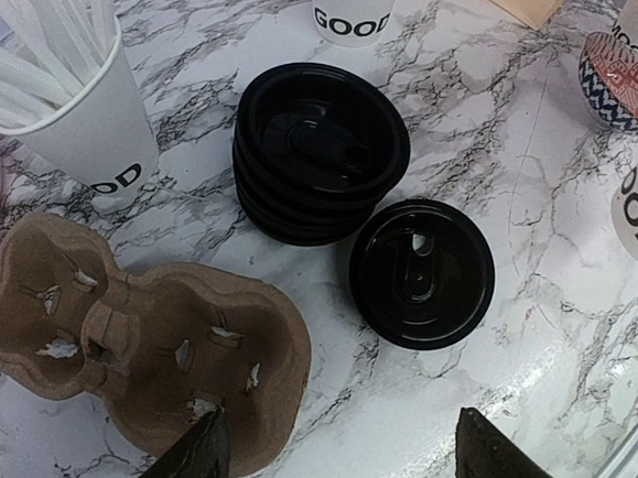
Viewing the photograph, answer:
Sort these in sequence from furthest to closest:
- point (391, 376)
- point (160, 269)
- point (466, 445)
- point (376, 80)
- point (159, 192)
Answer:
1. point (376, 80)
2. point (159, 192)
3. point (391, 376)
4. point (160, 269)
5. point (466, 445)

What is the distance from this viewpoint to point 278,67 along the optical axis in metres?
0.184

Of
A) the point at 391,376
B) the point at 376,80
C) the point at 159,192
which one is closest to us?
the point at 391,376

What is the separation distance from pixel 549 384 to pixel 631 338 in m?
0.097

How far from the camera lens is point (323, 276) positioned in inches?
9.07

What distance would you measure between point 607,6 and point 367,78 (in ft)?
1.528

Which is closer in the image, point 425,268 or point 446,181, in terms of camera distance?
point 425,268

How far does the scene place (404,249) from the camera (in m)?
0.227

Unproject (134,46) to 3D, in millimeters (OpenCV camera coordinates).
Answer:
(-176, -180, 291)

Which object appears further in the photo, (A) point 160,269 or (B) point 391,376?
(B) point 391,376

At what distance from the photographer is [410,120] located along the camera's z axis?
270 millimetres

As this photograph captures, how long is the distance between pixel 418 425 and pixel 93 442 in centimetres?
21.2

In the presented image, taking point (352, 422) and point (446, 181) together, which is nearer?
point (352, 422)

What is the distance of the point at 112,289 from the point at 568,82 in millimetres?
431

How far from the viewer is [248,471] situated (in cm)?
15.5

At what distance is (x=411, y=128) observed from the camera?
0.876 feet

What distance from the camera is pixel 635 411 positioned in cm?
20.0

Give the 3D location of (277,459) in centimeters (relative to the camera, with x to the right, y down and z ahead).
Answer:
(-2.6, 13.2, 19.5)

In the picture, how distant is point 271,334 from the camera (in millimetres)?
192

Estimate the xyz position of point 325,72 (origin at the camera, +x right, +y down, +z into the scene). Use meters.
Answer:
(0.003, -0.093, 0.194)

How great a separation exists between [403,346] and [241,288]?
0.094 metres

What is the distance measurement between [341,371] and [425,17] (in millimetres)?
328

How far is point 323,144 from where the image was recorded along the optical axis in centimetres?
19.1
